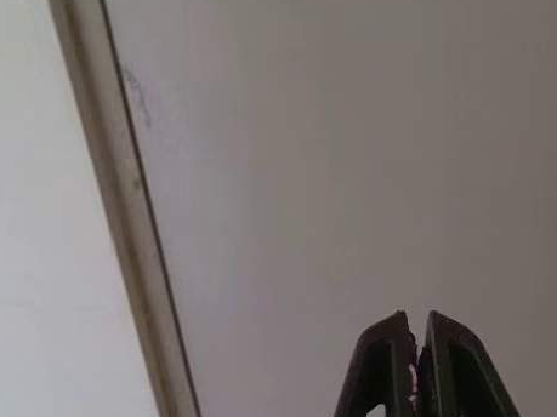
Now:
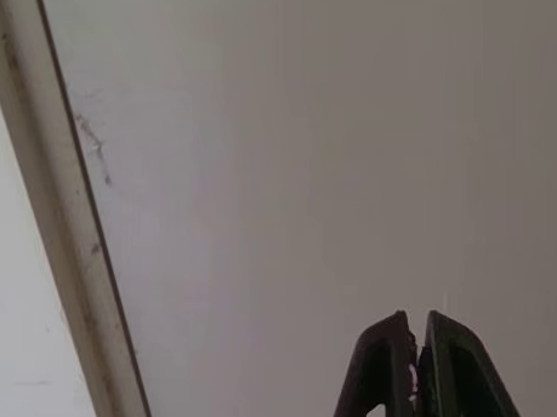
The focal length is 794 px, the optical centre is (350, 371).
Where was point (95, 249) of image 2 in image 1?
[136, 184]
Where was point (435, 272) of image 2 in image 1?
[420, 200]
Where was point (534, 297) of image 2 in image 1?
[504, 222]
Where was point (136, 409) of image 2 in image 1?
[168, 326]
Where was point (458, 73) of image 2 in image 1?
[434, 29]
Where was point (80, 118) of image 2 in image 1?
[126, 71]
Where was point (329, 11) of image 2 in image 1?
out of view
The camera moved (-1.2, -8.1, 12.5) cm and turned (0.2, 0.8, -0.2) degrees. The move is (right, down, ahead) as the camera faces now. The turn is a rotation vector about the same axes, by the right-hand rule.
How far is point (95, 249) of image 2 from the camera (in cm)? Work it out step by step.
In image 1: (136, 184)
Lens distortion: small
Without the rotation = (136, 184) rotated by (-0.2, -0.8, 0.2) degrees = (125, 185)
Disparity in y = 185 - 249 = -64 px
Pixels from centre = 185 - 371 = -186 px
Depth = (focal length * move down - pixels from centre * move ahead) / disparity = (794 * (-8.1) - (-186) * 12.5) / (-64) = (-6431.4 - (-2325)) / (-64) = -4106.4 / (-64) = 64.2 cm
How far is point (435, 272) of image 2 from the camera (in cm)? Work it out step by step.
In image 1: (420, 200)
Lens distortion: small
Without the rotation = (420, 200) rotated by (-0.2, -0.8, 0.2) degrees = (409, 203)
Disparity in y = 203 - 272 = -69 px
Pixels from centre = 203 - 371 = -168 px
Depth = (focal length * move down - pixels from centre * move ahead) / disparity = (794 * (-8.1) - (-168) * 12.5) / (-69) = (-6431.4 - (-2100)) / (-69) = -4331.4 / (-69) = 62.8 cm
